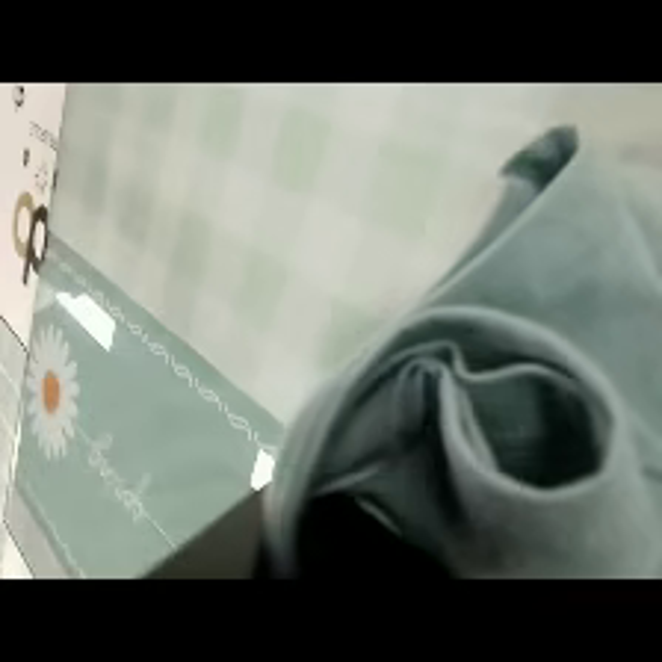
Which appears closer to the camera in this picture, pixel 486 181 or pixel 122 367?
pixel 486 181

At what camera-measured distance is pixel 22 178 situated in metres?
0.685

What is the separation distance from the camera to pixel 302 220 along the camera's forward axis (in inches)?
13.94

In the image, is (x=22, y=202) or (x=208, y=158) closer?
(x=208, y=158)

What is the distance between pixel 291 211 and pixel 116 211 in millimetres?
211

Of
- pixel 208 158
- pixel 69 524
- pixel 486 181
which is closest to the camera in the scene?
pixel 486 181

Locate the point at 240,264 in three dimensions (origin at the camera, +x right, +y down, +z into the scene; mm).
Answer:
(-27, -61, 398)

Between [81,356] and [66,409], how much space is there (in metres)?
0.060

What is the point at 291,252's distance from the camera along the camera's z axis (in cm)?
36.2

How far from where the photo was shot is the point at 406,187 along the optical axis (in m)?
0.300

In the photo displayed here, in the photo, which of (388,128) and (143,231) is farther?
(143,231)

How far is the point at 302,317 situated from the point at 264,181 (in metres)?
0.083

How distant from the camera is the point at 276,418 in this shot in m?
0.376

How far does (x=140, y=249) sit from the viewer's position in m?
0.493

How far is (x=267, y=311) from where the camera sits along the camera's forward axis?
1.246 feet

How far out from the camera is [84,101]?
22.09 inches

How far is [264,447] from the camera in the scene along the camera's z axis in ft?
1.266

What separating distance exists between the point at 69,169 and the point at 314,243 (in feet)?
1.102

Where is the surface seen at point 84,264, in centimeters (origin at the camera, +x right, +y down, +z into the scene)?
(-17.2, -8.7, 57.3)

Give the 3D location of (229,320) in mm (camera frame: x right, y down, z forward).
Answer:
(-35, -29, 409)

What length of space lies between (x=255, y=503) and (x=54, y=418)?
508mm

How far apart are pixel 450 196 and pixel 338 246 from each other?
0.224ft

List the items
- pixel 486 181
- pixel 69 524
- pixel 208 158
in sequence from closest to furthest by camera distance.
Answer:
pixel 486 181 < pixel 208 158 < pixel 69 524
